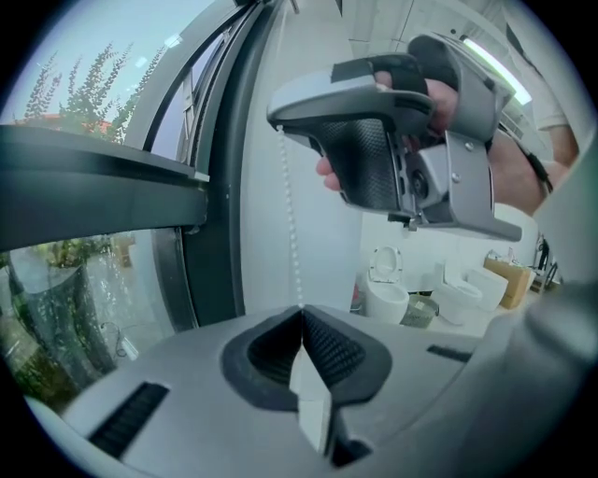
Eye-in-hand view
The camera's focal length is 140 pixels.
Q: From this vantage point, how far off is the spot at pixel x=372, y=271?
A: 148 centimetres
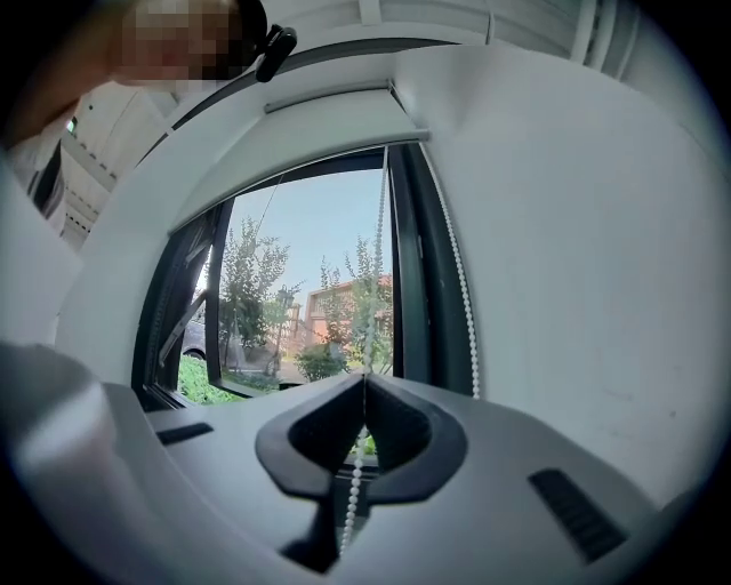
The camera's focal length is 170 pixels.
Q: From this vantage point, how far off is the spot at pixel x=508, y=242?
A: 12 centimetres
